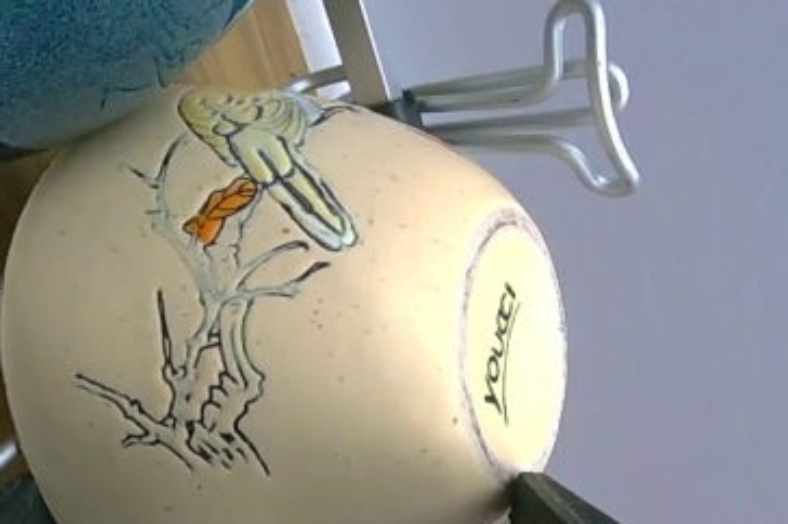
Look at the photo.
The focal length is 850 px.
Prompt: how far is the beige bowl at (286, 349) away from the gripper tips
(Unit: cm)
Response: 4.1

